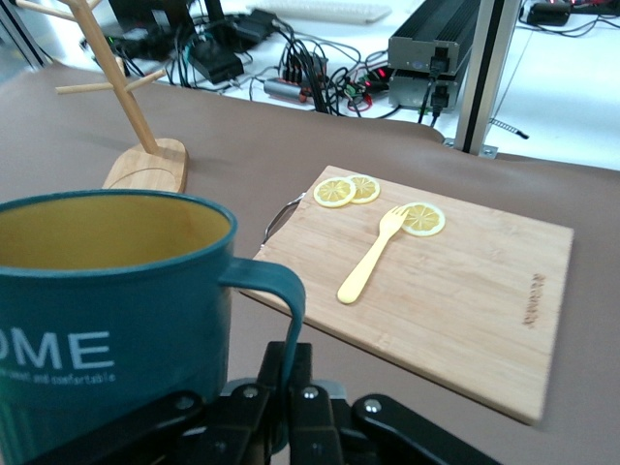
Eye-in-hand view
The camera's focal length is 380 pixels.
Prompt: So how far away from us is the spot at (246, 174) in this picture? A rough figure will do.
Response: 61 centimeters

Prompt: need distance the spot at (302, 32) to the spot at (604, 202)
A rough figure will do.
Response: 85 centimeters

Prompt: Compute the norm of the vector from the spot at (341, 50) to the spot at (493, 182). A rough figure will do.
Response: 57 centimeters

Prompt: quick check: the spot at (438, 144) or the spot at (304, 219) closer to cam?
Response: the spot at (304, 219)

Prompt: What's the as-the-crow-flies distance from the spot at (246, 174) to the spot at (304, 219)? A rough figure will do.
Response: 16 centimeters

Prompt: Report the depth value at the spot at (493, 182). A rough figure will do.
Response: 51 centimeters

